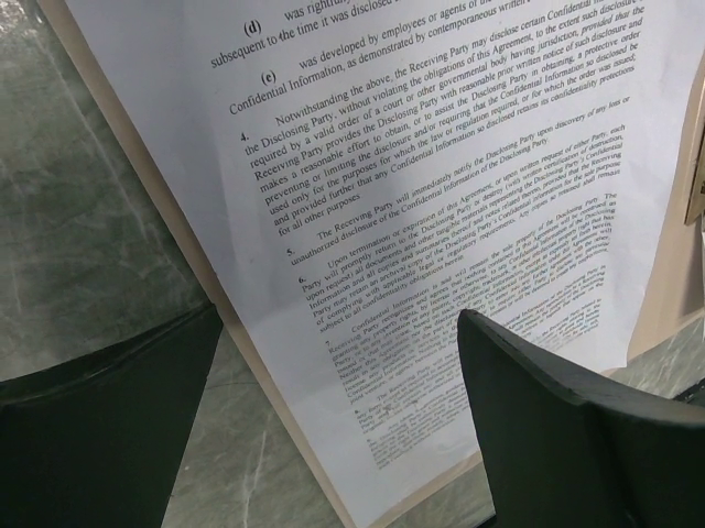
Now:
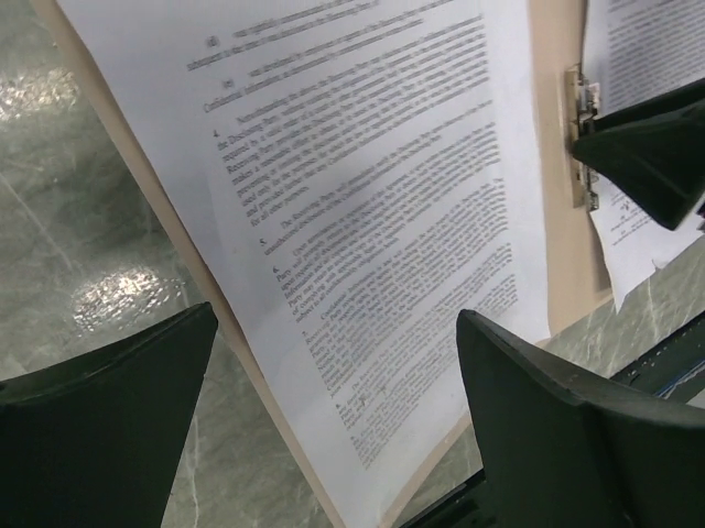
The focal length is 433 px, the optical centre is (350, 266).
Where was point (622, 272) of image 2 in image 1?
out of view
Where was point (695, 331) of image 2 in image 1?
out of view
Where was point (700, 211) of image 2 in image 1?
out of view
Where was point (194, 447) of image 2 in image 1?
[256, 467]
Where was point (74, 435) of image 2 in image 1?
on the gripper
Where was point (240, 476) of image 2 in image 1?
[300, 498]
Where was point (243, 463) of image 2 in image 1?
[307, 484]
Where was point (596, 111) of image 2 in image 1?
out of view
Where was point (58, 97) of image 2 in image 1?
out of view
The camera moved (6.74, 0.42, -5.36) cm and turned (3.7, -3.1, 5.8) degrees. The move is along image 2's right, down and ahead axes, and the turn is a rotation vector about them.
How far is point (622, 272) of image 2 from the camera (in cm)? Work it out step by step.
Match in image 1: out of view, so can't triangulate
Estimated depth ~ 36.8 cm
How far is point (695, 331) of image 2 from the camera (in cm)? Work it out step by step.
Match in image 1: out of view, so can't triangulate
Estimated depth ~ 46.5 cm
